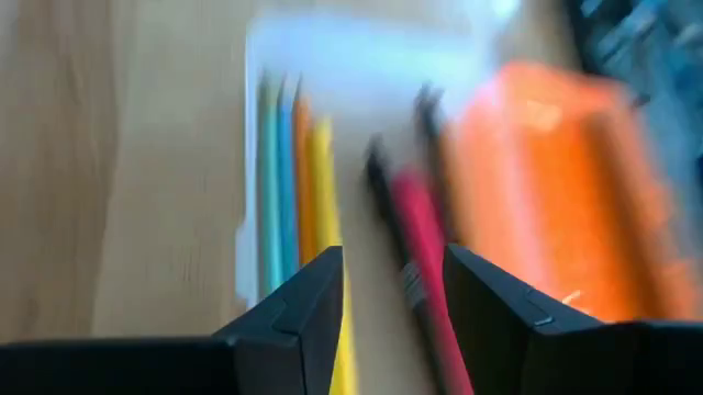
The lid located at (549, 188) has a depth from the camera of 24.0cm.
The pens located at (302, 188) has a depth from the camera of 16.8cm.
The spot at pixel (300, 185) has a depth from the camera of 16.8cm.
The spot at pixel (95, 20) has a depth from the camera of 16.1cm.
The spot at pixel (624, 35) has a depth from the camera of 31.3cm.
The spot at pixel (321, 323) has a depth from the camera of 7.3cm.
